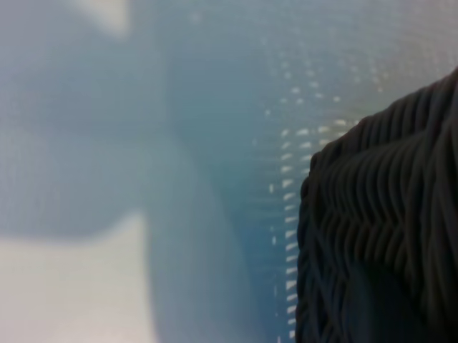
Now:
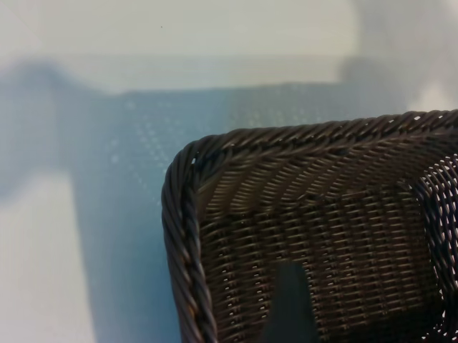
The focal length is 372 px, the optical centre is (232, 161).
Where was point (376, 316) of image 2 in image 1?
out of view
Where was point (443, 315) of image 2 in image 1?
out of view
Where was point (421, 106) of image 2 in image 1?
out of view
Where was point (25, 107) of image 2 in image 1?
out of view
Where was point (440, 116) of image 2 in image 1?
out of view
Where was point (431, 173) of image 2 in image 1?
out of view
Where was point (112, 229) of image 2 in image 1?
[232, 113]
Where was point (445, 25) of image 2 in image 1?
out of view
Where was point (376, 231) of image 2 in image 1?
out of view
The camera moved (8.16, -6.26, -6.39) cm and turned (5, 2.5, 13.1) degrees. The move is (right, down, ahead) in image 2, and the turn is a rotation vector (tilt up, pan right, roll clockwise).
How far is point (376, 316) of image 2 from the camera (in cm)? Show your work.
In image 1: out of view, so can't triangulate
Depth by eye ≈ 37.4 cm
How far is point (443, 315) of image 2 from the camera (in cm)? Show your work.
In image 1: out of view, so can't triangulate
Depth by eye ≈ 40.5 cm
